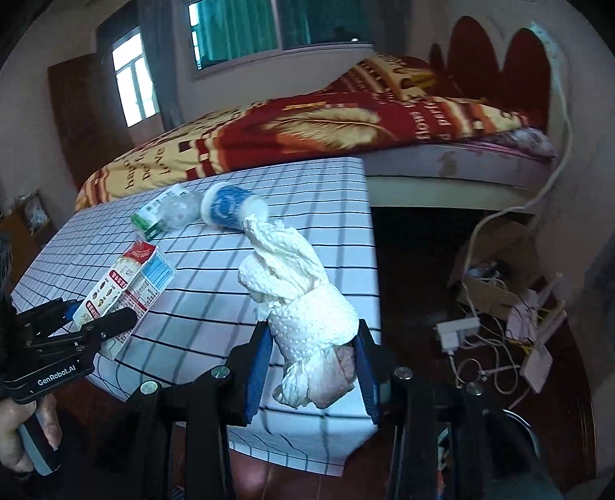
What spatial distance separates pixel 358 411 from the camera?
143mm

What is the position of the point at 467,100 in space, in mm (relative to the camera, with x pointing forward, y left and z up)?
(702, -649, 623)

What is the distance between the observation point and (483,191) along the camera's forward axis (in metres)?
0.590

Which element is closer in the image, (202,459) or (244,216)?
(202,459)

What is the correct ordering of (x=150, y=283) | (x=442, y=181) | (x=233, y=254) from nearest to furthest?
(x=150, y=283) < (x=233, y=254) < (x=442, y=181)

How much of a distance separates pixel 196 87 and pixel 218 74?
238 millimetres

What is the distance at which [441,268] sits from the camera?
2.644 ft

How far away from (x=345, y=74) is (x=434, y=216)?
1.187 m

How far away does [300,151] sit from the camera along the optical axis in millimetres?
567

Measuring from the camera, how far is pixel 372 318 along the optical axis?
20.4 centimetres

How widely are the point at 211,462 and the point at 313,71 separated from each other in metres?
2.145

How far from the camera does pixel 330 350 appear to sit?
10.1cm

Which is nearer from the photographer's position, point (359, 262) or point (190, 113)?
point (359, 262)

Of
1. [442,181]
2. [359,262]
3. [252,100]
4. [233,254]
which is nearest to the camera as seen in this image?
[359,262]

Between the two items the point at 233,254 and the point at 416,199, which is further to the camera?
the point at 416,199

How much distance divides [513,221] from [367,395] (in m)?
0.939

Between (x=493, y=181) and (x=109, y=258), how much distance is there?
1.000 m

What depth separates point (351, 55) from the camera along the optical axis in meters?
1.474

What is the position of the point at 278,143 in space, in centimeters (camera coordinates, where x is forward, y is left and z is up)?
(56.8, 7.2, 26.7)

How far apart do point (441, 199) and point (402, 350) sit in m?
0.451

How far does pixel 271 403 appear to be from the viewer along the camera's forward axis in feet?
0.513

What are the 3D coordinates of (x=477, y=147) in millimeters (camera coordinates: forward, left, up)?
(511, -465, 289)

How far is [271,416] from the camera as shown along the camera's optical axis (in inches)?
5.96
